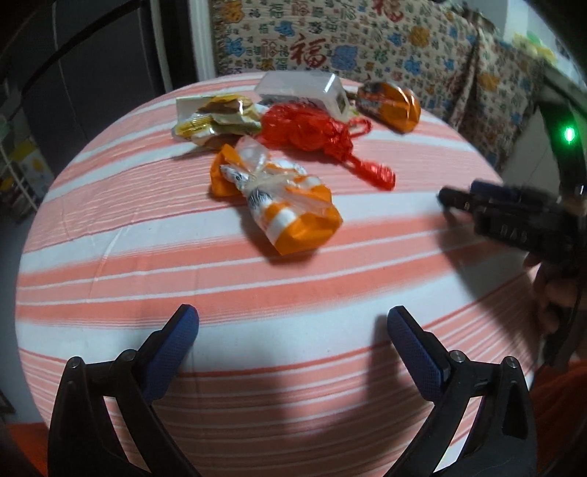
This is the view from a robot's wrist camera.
camera to the point at (274, 75) distance pls
Use mm. A rough figure will do. Just the number.
185
Estimate the true distance between the point at (367, 279) and the point at (274, 75). Use mm. A rough figure will do. Just the number.
209
Compute the norm of the vector from the point at (434, 283) to the point at (304, 264). Use mm. A rough figure will do. Just the number.
91
camera to the point at (270, 380) distance pls
Use mm. A rough figure will do. Just the number.
97
distance camera the point at (275, 243)
Use mm. A rough figure will do. Just the number.
118
Checking: how far is the point at (275, 243) from the point at (256, 276)? Use mm. A rough figure will do. Just the number.
26
i need the depth for the point at (304, 264)
Use mm. A rough figure will do. Just the number.
136
